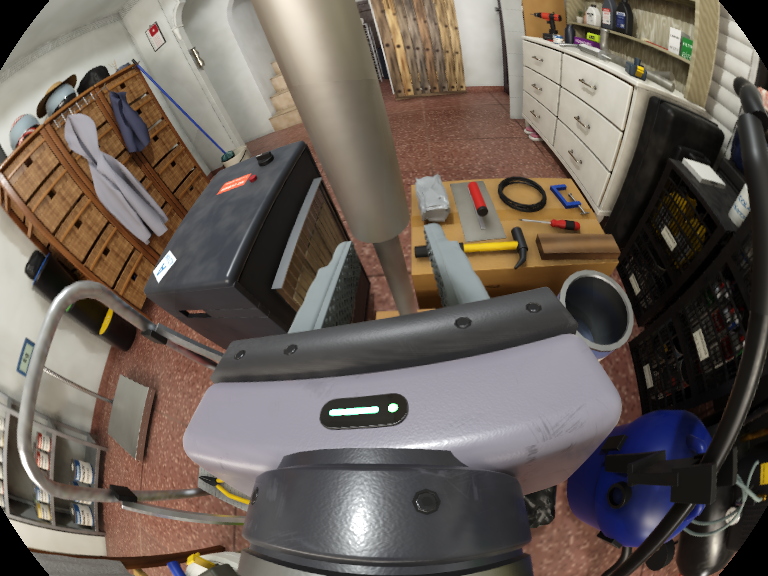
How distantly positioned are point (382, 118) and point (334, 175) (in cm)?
3.1

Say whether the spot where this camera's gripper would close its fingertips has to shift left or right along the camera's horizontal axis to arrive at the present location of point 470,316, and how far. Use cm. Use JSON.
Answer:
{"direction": "right", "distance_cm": 1.8}

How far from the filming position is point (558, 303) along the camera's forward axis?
2.49 inches

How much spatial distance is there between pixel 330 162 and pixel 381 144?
2.1cm

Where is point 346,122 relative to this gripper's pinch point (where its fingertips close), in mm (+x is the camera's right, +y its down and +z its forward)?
(-18, -31, -103)

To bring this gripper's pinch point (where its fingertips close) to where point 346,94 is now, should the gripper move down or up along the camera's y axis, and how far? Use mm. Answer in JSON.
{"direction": "up", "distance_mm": 37}

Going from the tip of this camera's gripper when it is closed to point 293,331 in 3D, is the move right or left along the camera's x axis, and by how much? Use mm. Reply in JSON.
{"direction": "left", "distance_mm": 41}

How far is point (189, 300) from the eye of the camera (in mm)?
395

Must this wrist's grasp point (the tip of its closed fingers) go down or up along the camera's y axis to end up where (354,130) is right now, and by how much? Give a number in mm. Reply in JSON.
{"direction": "up", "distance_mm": 29}

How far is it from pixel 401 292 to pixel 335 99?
13.7 centimetres

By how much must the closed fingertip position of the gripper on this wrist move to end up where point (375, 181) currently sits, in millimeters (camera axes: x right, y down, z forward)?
(-9, -16, -79)

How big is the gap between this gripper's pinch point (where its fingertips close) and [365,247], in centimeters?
111.0

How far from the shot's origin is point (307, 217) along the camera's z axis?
0.530m

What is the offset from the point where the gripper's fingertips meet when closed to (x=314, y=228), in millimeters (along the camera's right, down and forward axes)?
(-157, -103, 376)

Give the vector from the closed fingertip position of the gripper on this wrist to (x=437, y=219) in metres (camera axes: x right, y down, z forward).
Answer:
(0.152, -0.173, 0.568)

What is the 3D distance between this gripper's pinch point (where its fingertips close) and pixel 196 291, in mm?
363

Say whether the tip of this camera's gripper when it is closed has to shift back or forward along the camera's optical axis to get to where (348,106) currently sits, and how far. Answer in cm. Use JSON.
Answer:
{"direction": "back", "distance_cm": 10.8}

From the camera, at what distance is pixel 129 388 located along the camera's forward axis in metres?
1.036

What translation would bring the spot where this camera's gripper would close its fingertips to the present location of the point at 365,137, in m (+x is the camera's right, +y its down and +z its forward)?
(-0.012, -0.028, -0.096)

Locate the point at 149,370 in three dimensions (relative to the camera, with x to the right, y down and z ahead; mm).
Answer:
(-1502, 528, 1177)
